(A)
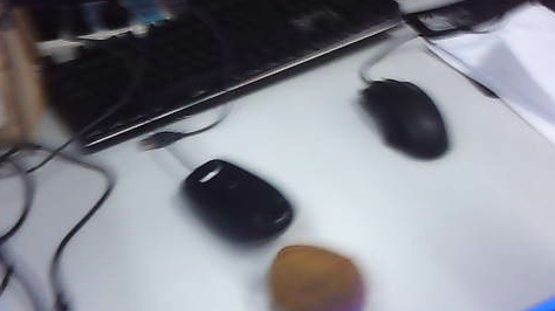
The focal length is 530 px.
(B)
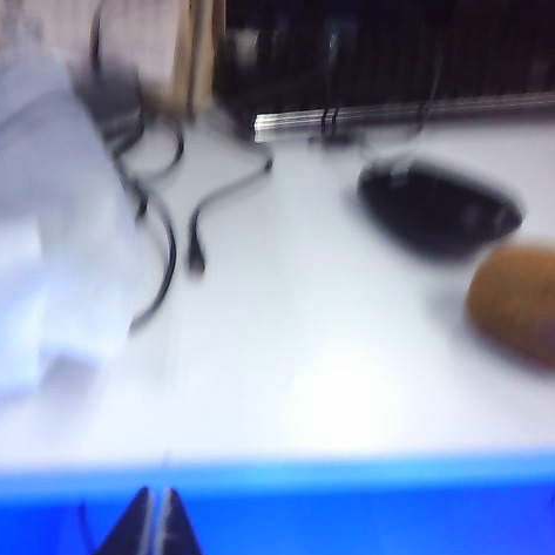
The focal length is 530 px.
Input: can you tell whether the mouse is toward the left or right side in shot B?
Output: right
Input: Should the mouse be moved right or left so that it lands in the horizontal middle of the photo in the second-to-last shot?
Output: left
